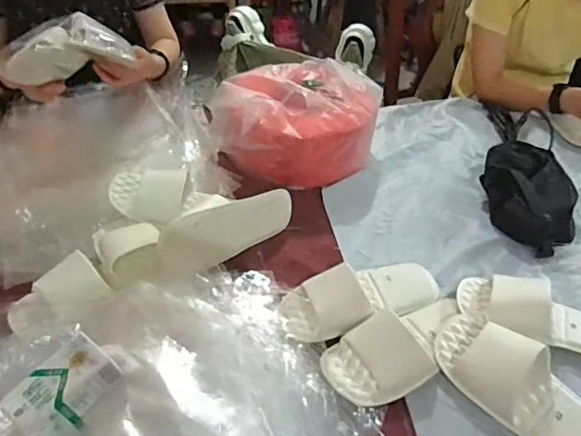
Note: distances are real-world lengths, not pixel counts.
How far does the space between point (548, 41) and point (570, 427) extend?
0.881 meters

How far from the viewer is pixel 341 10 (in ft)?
7.882

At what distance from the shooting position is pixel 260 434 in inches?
20.19

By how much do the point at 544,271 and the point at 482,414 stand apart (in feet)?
0.898

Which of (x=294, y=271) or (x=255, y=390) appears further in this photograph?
(x=294, y=271)

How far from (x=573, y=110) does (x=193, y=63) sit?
2093 millimetres

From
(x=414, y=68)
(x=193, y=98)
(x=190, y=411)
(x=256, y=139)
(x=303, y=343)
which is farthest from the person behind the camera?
(x=414, y=68)

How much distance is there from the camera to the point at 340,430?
545 millimetres

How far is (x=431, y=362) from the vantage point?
1.975 feet

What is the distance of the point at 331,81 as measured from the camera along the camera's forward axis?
910 millimetres

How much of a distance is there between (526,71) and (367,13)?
1.376 m

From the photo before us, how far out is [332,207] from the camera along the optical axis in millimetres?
849

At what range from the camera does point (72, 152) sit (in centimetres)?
92.3

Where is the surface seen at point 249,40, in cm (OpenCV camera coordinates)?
(-11.8, -50.4, 137.6)

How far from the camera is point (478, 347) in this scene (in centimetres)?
58.8

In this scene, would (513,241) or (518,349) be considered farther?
(513,241)

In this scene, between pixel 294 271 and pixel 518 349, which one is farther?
pixel 294 271

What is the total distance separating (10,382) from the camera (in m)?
0.552

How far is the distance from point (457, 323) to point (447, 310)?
0.027 metres

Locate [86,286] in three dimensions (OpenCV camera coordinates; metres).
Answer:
(-0.266, 0.090, 0.631)

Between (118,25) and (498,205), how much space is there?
2.947 ft

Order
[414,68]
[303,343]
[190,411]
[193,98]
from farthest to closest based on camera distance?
1. [414,68]
2. [193,98]
3. [303,343]
4. [190,411]

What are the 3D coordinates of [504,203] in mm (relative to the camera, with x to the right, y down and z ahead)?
(351, -24, 797)
